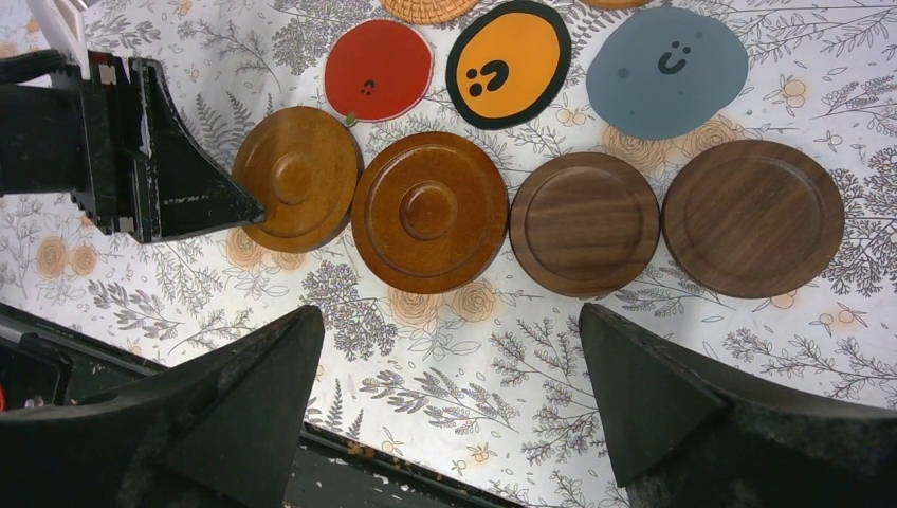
Were the grey-blue coaster at pixel [667, 69] exchanged with an item placed at the very middle of the picture, in which direction, right or left, would the grey-blue coaster at pixel [667, 69] be carried?
left
Before grasping, the arm should get the grey-blue coaster at pixel [667, 69] into the image centre. Should the camera yaw left or right?
right
